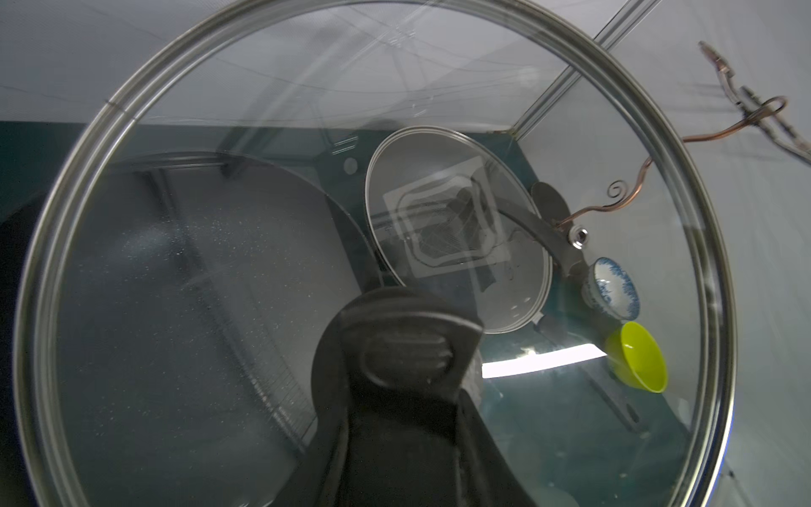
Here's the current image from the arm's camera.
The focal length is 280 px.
gripper aperture needed for the blue-and-white bowl near (609, 291) (mm)? Tell me briefly.
=> The breadth of the blue-and-white bowl near (609, 291) is about 112 millimeters.
Estimate the camera's range to the blue-and-white bowl near (609, 291). Use mm. Tell me briefly.
=> The blue-and-white bowl near (609, 291) appears at a camera distance of 561 millimeters.
